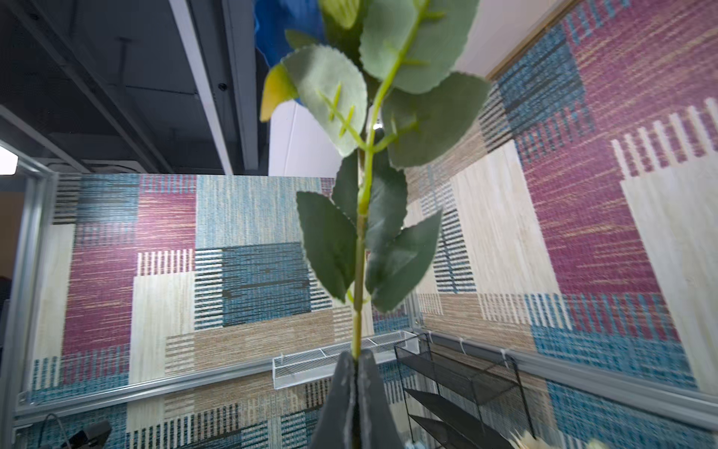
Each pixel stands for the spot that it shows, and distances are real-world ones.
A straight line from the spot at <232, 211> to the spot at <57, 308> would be 17.6 inches long.
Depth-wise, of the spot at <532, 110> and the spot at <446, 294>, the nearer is the spot at <532, 110>.
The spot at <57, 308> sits 24.1 inches from the camera.
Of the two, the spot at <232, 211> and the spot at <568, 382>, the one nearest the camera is the spot at <568, 382>.
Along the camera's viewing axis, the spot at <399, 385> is 33.8 inches out.
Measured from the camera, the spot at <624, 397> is 14.4 inches away.
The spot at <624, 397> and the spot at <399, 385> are 24.2 inches apart.
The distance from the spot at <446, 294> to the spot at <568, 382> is 13.7 inches.
